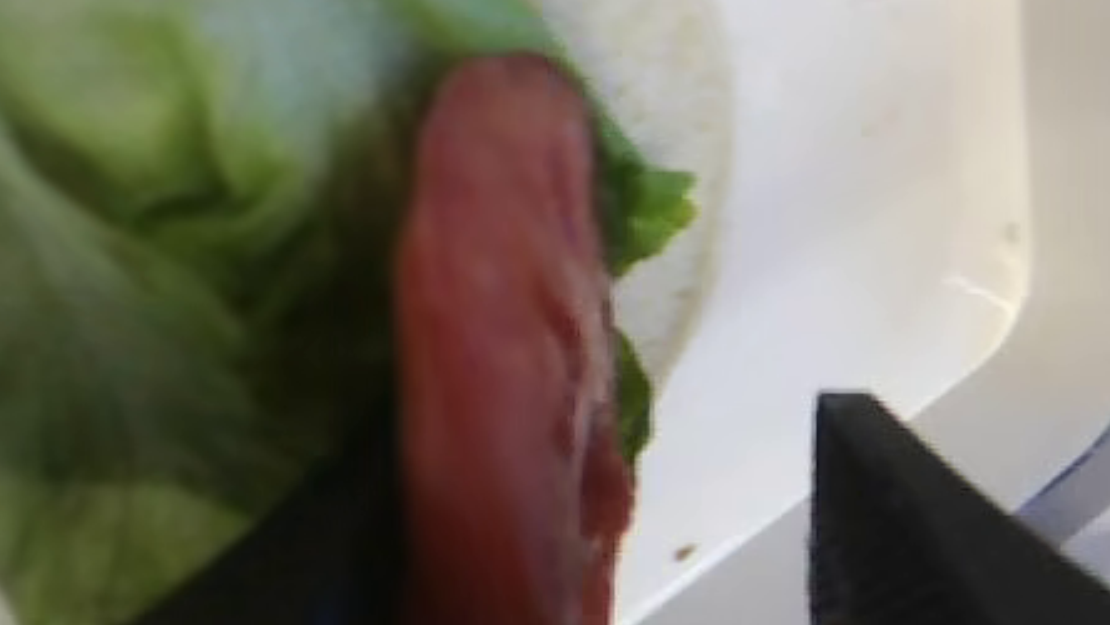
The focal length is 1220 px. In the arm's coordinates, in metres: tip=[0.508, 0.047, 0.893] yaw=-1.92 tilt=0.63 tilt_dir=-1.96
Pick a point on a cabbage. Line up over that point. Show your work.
Cabbage: pixel (128, 88)
Going straight down, the gripper lands at: (392, 288)
Offset right in the picture ≈ -0.035 m
Offset up in the picture ≈ 0.040 m
Picture right, in the arm's axes = (cos(yaw), sin(yaw)) = (cos(-1.92), sin(-1.92)) = (-0.342, -0.940)
Picture up, in the arm's axes = (-sin(yaw), cos(yaw)) = (0.940, -0.342)
Move = offset right * picture right + offset up * picture up = -0.035 * (-0.342, -0.940) + 0.040 * (0.940, -0.342) = (0.050, 0.019) m
Goal = tip + move = (0.508, 0.047) + (0.050, 0.019) = (0.558, 0.066) m
Distance to move = sqrt(0.050^2 + 0.019^2) = 0.053 m
Lined up before moving (within 0.02 m)? 0.053 >= 0.02, so no
